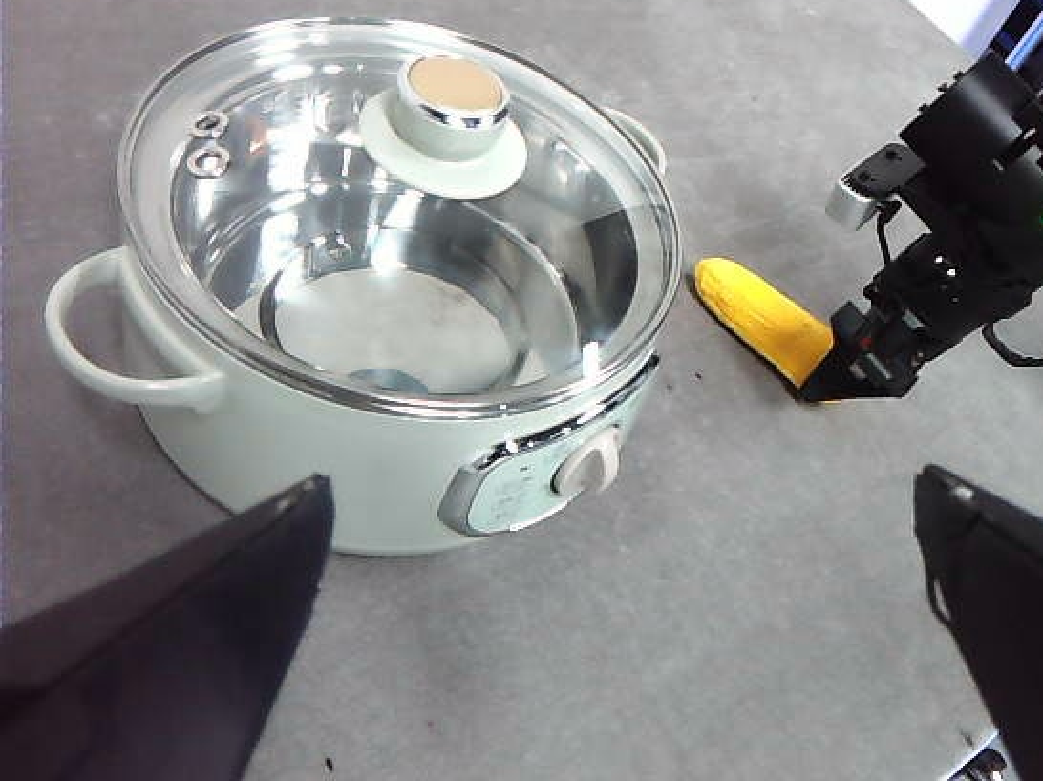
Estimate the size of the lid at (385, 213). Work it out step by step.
Actual span ≈ 23.5 cm
Opposite edges: (131, 124), (666, 312)
Span in the image = √((666 - 131)² + (312 - 124)²) = 567 px
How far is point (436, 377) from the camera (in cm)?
46.6
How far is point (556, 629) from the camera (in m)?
0.42
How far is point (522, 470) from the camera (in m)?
0.35
